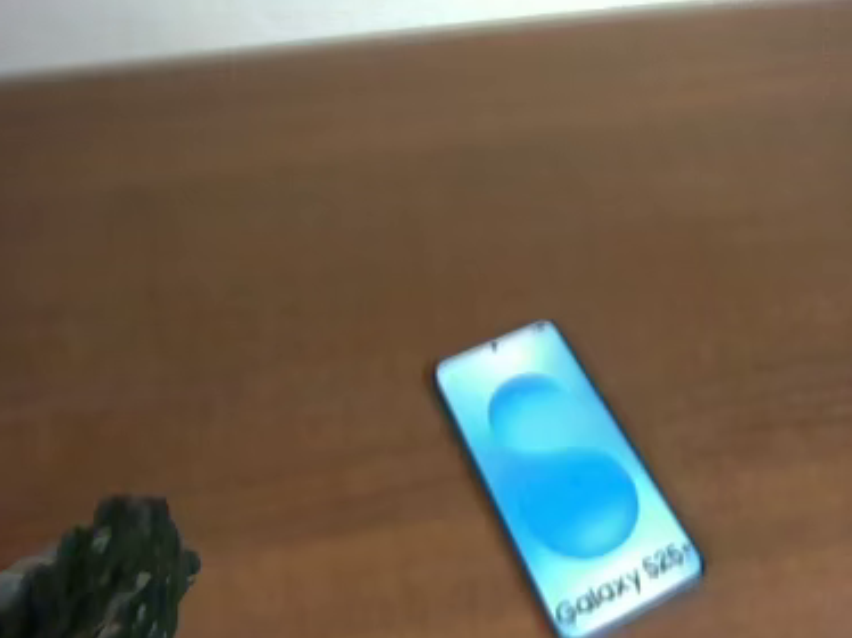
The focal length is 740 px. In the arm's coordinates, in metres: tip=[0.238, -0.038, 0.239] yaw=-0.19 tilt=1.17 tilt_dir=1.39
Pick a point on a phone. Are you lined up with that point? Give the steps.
Phone: at (600, 536)
Where the gripper would land if it went straight down: below the picture
Gap right in the picture ≈ 0.032 m
Gap up in the picture ≈ 0.097 m
Picture right, in the arm's axes = (cos(yaw), sin(yaw)) = (cos(-0.19), sin(-0.19)) = (0.982, -0.189)
Picture up, in the arm's axes = (-sin(yaw), cos(yaw)) = (0.189, 0.982)
Move = gap right × picture right + gap up × picture up = 0.032 × (0.982, -0.189) + 0.097 × (0.189, 0.982) = (0.050, 0.089) m
New position = tip + move = (0.238, -0.038) + (0.050, 0.089) = (0.288, 0.051) m
Distance to move = √(0.050² + 0.089²) = 0.102 m
Lined up (within 0.02 m)? 0.102 ≥ 0.02, so no
